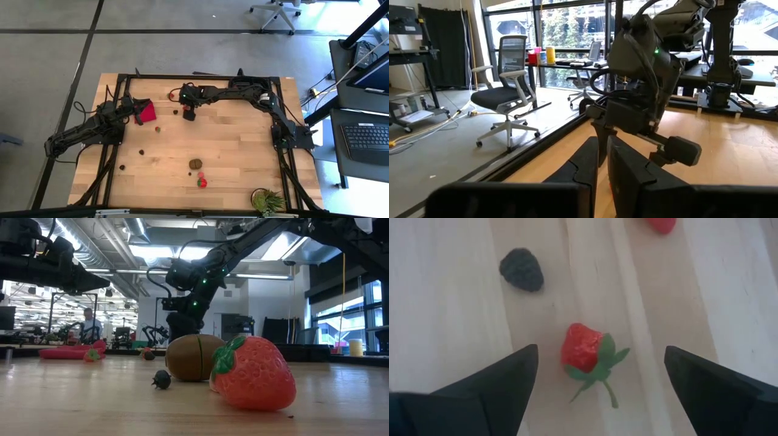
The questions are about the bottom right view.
[request] What is the projected distance from the fingertips to the dark berry at (522, 270) along the approach direction?
[reply] 34 millimeters
[request] how far is the dark berry at (522, 270) off the gripper centerline, left or right?
[reply] 49 millimeters left
